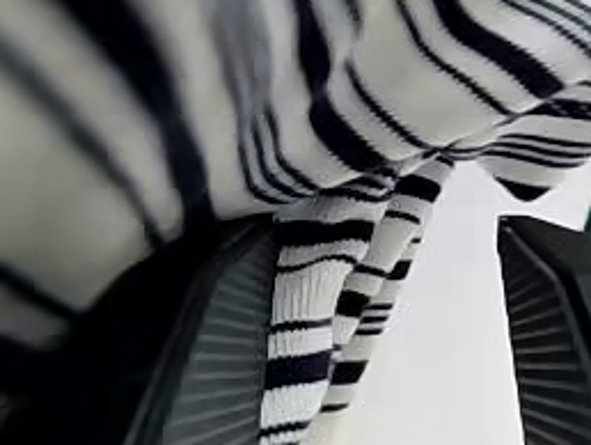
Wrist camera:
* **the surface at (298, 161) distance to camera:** 0.09 m.
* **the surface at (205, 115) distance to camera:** 0.08 m.
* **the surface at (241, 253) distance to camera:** 0.09 m.
